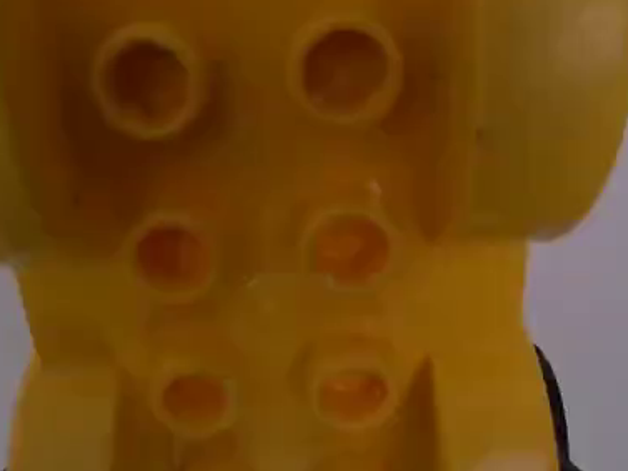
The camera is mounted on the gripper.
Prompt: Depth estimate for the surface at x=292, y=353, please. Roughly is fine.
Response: Its depth is about 7 centimetres.

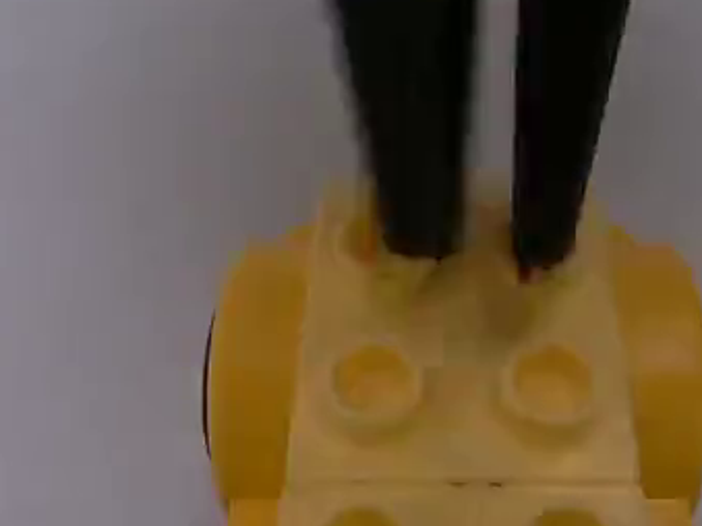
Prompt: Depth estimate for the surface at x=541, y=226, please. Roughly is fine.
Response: Its depth is about 7 centimetres.

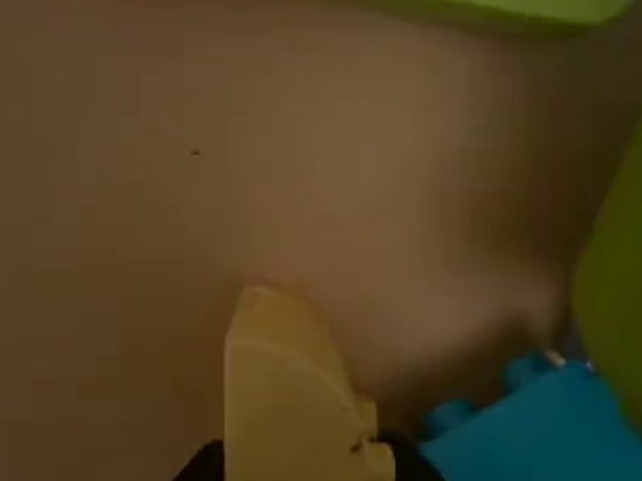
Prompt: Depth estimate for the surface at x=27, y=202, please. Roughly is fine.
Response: Its depth is about 9 centimetres.

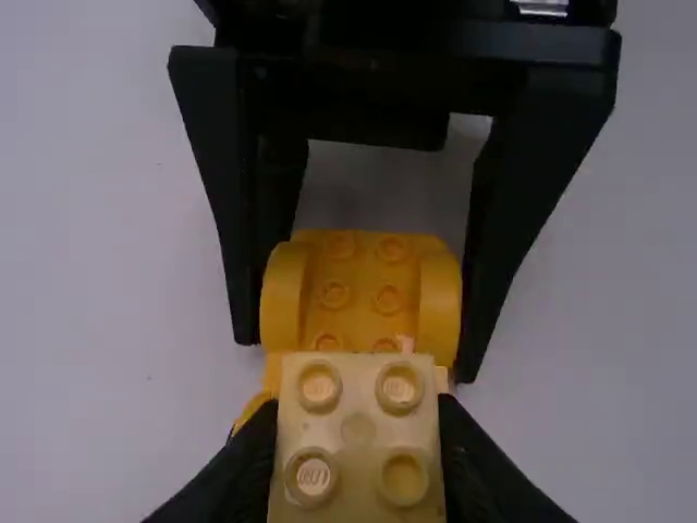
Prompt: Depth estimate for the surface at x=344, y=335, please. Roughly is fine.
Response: Its depth is about 12 centimetres.

